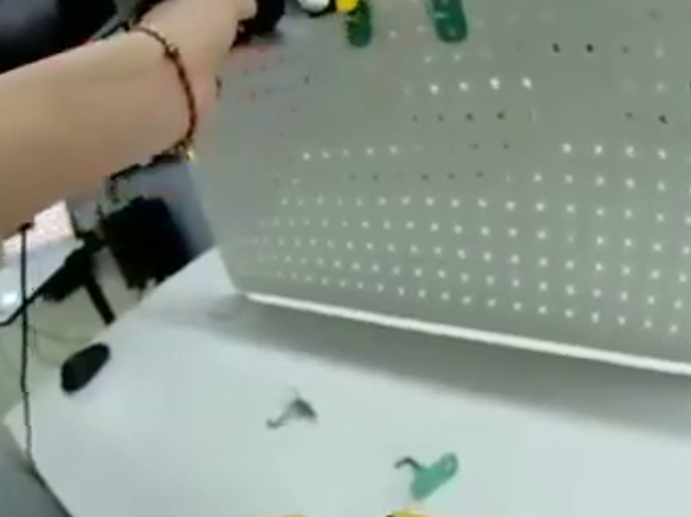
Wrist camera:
Query: i need the depth for the spot at pixel [488, 204]
Report lengths in m. Round it.
Result: approximately 0.37 metres
Query: Checking: how far is the spot at pixel [681, 183] from my camera right now in m? Round it.
Result: approximately 0.26 metres
Query: The spot at pixel [598, 54] and the spot at pixel [121, 51]: which one is nearer to the camera?
Result: the spot at pixel [121, 51]
